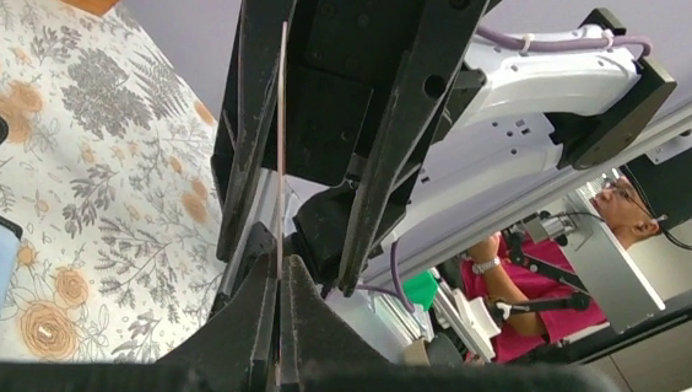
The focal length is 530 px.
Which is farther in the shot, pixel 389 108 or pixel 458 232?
pixel 458 232

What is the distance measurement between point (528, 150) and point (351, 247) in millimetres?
379

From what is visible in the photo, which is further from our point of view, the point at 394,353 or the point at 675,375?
the point at 675,375

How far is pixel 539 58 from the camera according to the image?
1.347ft

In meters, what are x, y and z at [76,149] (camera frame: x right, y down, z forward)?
(-0.230, -0.040, 0.426)

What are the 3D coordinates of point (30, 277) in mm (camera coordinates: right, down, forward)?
(-200, 51, 313)

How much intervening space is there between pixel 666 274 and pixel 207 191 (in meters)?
5.09

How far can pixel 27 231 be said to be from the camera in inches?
12.99

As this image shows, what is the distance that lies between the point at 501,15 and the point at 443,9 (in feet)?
2.01

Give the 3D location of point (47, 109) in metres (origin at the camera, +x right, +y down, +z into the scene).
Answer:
(-0.252, -0.073, 0.418)

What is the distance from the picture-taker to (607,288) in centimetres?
109.8

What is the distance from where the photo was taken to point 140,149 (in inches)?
20.47

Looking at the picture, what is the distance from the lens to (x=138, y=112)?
0.56 m

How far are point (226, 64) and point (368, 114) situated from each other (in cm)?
61.4

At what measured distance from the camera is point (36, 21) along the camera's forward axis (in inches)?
18.63

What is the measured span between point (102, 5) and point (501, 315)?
1.30m

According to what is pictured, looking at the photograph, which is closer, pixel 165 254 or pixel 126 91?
pixel 165 254

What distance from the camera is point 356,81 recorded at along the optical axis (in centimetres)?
21.6

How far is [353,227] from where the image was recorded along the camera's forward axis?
0.592ft

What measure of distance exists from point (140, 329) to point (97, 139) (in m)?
0.19

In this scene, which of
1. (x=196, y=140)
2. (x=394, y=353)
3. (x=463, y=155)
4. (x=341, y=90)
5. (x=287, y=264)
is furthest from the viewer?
(x=394, y=353)

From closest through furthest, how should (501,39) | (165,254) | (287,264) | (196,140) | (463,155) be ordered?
1. (287,264)
2. (501,39)
3. (165,254)
4. (463,155)
5. (196,140)

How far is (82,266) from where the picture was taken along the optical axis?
0.36m
